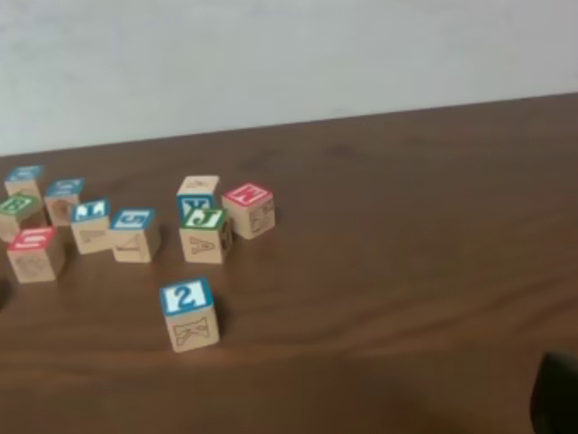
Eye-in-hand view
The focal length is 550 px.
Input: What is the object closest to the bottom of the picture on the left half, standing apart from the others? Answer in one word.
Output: Block
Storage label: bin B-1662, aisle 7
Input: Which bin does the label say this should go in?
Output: Bin B-1662
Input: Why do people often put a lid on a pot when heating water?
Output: A lid keeps the heat in, so the water boils faster.
Input: How much extra distance from the camera does point 112,90 have compared with the point near 188,316? Measure in millimetres. Leave out the unit.
Output: 261
Input: Range to point 253,336? Measure in millimetres. Leave out the unit.
Output: 343
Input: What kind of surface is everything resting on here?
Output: Everything is resting on a dark brown surface that looks like wood.
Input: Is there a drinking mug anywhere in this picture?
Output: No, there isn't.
